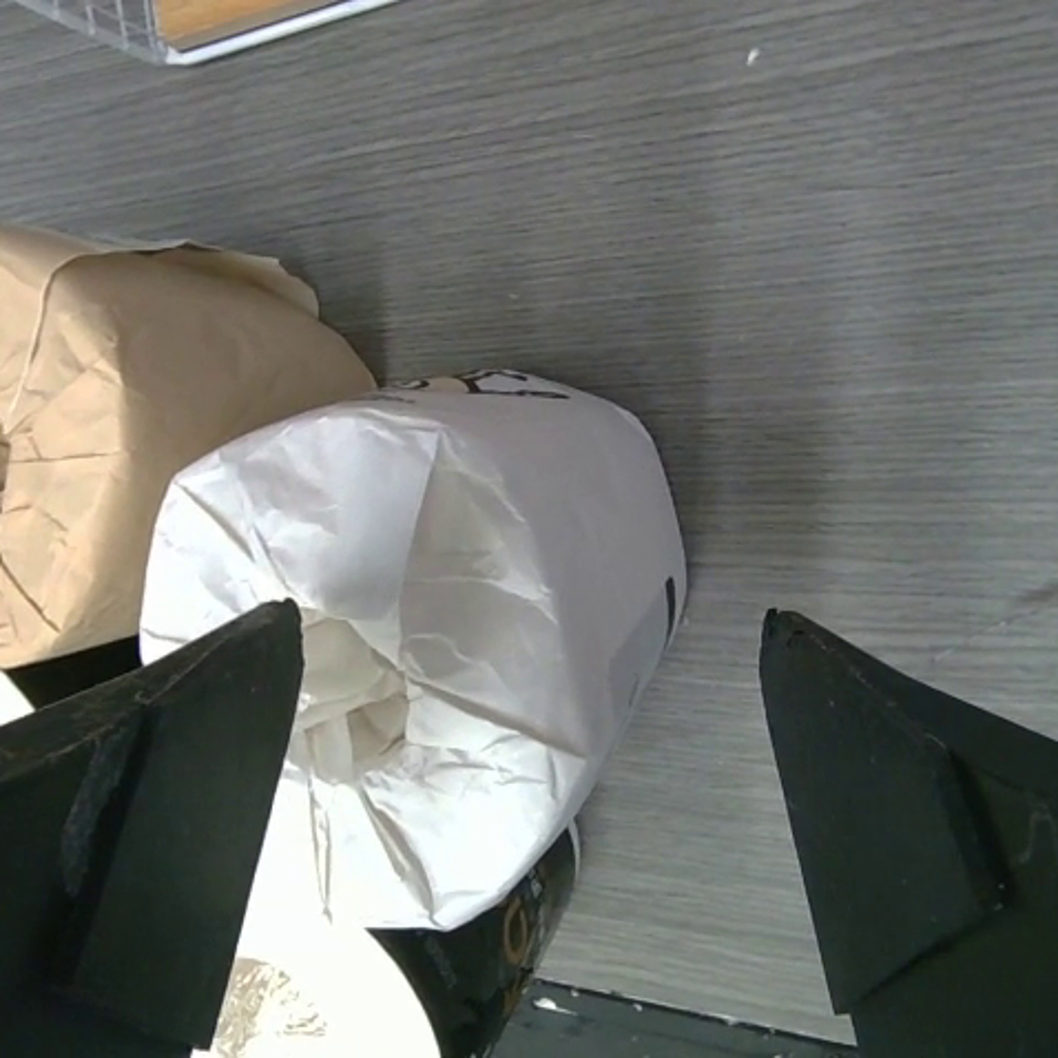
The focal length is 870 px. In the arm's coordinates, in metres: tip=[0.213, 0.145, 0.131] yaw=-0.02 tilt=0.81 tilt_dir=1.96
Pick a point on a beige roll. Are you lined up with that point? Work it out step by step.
Beige roll: at (29, 377)
Where the gripper would land if it went straight down: (537, 626)
Error right in the image: about -0.118 m
Error up in the image: about 0.044 m
Image right, in the arm's axes = (cos(yaw), sin(yaw)) = (cos(-0.02), sin(-0.02)) = (1.000, -0.020)
Image up, in the arm's axes = (-sin(yaw), cos(yaw)) = (0.020, 1.000)
Move = error right * image right + error up * image up = -0.118 * (1.000, -0.020) + 0.044 * (0.020, 1.000) = (-0.117, 0.046) m
Goal = tip + move = (0.213, 0.145) + (-0.117, 0.046) = (0.096, 0.191) m
Distance to move = sqrt((-0.117)^2 + 0.046^2) = 0.126 m
Lined up (within 0.02 m)? 0.126 >= 0.02, so no
